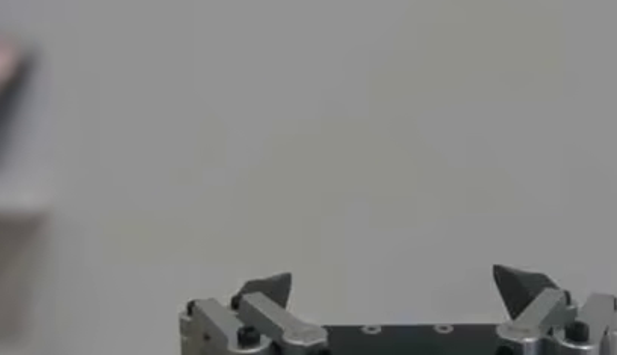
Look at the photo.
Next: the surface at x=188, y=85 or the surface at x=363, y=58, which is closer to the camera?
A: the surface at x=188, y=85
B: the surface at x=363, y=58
B
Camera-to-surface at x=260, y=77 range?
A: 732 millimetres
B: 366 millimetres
A
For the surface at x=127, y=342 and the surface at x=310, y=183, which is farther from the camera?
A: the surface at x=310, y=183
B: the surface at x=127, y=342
B
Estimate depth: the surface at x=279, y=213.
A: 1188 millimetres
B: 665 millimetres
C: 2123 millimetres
B
